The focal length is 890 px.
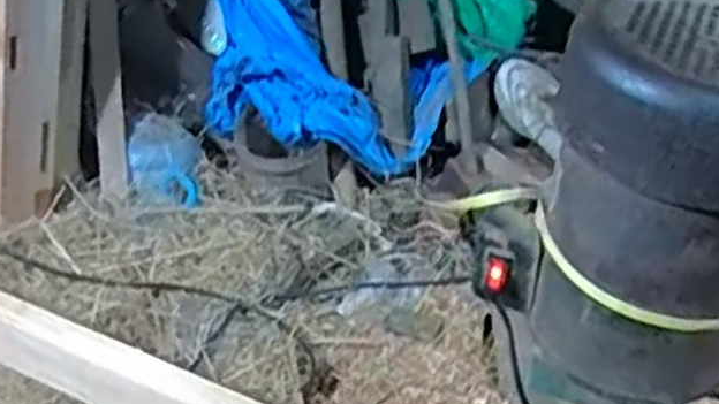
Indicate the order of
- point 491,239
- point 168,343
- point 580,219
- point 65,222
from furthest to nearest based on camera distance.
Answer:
point 65,222 > point 168,343 > point 491,239 > point 580,219

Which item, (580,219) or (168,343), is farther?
(168,343)

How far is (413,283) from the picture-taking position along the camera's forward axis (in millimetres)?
1279

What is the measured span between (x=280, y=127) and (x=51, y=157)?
1.153 feet

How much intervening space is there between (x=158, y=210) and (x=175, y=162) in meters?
0.14

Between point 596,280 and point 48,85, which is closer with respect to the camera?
point 596,280

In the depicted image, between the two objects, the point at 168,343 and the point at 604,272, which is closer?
the point at 604,272

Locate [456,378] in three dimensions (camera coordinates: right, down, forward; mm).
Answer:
(121, 219, 1123)

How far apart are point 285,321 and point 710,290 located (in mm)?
805

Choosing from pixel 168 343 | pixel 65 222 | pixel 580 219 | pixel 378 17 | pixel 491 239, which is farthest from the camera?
pixel 378 17

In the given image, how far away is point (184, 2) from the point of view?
1.62 meters

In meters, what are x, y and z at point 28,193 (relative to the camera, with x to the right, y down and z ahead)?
(-0.493, -0.012, 1.326)

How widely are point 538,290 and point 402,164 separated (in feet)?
2.96

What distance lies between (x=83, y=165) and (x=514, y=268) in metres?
1.04

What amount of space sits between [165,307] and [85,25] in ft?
1.61

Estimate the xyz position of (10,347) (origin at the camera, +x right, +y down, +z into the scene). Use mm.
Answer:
(-347, 144, 890)

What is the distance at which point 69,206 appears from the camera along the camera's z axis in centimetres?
133.8

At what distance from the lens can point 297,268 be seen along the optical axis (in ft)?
4.16

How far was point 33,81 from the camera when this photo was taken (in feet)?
4.20

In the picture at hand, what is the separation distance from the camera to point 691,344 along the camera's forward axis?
481 millimetres

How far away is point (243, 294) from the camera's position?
1.21 metres

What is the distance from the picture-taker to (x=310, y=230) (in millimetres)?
1331

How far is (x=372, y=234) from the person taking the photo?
1364 mm
